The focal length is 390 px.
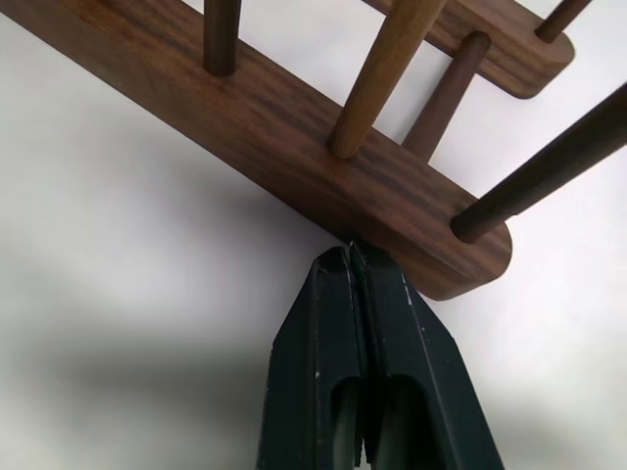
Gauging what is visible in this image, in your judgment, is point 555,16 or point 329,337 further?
point 555,16

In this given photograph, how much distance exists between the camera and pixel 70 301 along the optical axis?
8.9 cm

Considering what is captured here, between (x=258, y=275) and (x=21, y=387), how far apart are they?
0.185 feet

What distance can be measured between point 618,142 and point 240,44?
3.25 inches

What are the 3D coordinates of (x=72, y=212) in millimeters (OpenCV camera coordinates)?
(-60, -5, 97)

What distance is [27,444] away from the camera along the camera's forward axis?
0.078 m

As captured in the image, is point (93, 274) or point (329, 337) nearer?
point (329, 337)

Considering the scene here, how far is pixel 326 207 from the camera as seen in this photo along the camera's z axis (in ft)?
0.323

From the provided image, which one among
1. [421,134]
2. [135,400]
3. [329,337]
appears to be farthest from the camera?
[421,134]

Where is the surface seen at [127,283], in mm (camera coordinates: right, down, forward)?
(-44, 12, 94)

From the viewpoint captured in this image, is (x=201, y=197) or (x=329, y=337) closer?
(x=329, y=337)

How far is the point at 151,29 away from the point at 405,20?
0.066 meters

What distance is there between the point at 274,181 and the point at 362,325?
50mm

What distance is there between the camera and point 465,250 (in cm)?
9.4

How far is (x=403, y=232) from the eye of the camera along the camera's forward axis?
9.0cm

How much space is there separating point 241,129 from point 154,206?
32mm

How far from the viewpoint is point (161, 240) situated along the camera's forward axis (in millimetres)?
99

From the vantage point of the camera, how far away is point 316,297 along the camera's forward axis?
69mm

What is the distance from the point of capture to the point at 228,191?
0.356 ft

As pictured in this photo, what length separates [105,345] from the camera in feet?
0.287

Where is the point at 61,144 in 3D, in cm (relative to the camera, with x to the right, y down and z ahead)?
(-6.7, -2.4, 10.3)

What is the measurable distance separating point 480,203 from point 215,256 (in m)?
0.065

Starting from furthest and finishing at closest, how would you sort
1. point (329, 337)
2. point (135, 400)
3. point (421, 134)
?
point (421, 134), point (135, 400), point (329, 337)
